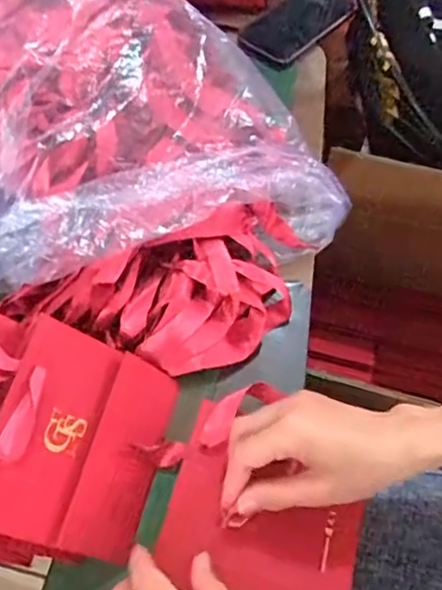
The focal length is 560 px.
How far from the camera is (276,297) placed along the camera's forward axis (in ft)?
1.637

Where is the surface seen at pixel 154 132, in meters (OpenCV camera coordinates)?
(-0.059, -0.147, 0.491)

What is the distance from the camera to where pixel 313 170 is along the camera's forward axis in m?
0.481

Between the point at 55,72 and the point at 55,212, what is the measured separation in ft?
0.386

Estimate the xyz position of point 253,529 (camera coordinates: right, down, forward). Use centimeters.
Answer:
(2.4, 16.9, 41.8)

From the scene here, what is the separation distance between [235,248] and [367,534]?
0.260 m

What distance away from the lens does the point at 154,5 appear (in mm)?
511

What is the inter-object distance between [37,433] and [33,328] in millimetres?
71

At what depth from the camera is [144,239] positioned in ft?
1.503

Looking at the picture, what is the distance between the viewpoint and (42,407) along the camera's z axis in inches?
15.39

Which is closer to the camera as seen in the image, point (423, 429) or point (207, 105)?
point (423, 429)

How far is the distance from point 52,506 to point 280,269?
0.278 m

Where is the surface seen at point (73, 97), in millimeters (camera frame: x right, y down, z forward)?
(-126, -168, 464)

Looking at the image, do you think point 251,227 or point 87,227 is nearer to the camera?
point 87,227

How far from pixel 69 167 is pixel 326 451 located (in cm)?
30.4

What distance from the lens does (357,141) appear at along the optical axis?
83.5 centimetres

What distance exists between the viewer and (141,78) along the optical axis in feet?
1.589

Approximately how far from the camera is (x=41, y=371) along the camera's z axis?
1.284 ft

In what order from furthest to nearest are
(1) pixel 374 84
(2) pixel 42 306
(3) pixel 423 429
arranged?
(1) pixel 374 84 → (2) pixel 42 306 → (3) pixel 423 429

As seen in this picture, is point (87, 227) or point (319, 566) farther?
point (87, 227)

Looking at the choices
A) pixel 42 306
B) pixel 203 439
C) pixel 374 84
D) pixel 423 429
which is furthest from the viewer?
pixel 374 84

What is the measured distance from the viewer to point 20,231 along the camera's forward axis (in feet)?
1.434

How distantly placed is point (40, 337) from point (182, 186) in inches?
6.57
